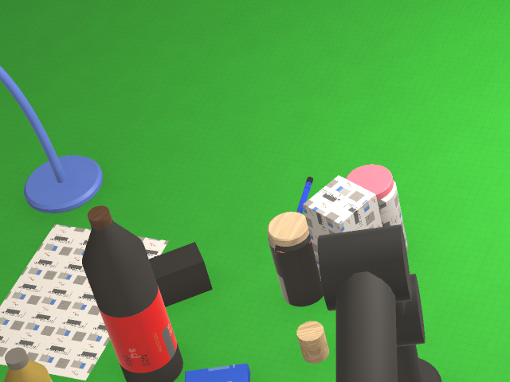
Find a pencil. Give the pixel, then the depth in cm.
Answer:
[304,194], 254.0 cm

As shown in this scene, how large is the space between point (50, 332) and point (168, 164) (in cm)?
39.2

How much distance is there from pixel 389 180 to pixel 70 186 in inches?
23.85

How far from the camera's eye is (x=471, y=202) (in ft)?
8.087

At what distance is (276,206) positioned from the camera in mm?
2547

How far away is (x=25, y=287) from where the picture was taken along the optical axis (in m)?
2.522

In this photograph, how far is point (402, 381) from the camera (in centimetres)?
211.8

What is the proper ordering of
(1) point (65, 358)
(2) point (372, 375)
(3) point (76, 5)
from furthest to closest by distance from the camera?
(3) point (76, 5) → (1) point (65, 358) → (2) point (372, 375)

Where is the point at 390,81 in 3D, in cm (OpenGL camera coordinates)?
(23.1, 18.6, -272.6)

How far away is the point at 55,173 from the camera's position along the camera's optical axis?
8.723 ft

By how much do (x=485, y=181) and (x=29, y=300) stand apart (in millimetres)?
732

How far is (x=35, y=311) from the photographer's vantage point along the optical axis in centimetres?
247.6

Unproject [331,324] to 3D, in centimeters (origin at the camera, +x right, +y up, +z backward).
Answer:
(11.0, -19.4, -233.2)

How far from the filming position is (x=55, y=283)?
251.5 centimetres

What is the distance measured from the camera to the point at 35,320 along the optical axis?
246.2 cm

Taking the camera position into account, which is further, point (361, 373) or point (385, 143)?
point (385, 143)

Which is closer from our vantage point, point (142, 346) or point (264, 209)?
point (142, 346)

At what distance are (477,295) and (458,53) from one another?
57.8cm
